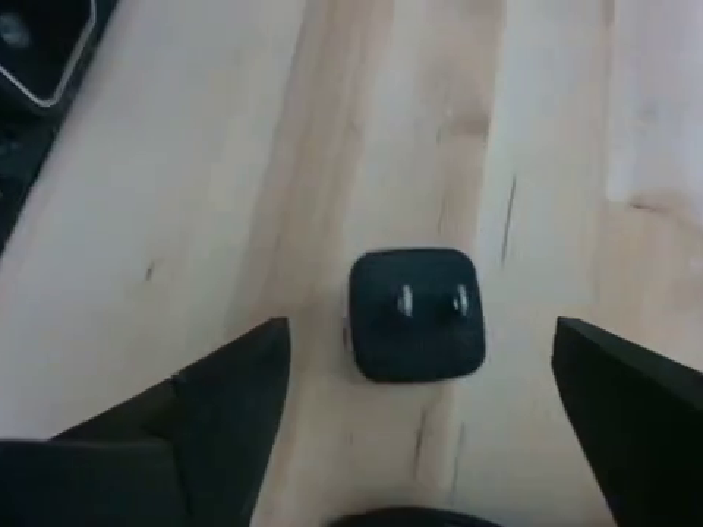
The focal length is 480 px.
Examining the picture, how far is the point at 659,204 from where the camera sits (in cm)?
16.7

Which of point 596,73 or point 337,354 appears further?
point 596,73

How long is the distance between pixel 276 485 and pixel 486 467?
61mm

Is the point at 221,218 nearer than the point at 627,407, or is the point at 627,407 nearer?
the point at 627,407

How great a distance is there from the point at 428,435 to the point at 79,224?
0.403 feet

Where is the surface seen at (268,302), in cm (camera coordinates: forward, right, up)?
(14.8, -2.5, -1.2)

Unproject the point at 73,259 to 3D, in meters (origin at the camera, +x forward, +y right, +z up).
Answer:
(0.148, -0.082, 0.001)

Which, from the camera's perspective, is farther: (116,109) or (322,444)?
(116,109)

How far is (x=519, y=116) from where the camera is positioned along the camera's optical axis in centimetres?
17.3

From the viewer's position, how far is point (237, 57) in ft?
0.56

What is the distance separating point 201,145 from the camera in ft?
0.53

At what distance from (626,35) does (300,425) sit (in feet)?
0.64

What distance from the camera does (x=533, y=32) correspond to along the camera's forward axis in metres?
0.18

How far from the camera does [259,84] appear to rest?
0.553 ft

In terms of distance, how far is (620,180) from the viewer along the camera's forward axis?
6.63 inches

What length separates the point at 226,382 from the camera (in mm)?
75

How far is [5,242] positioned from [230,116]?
0.252ft
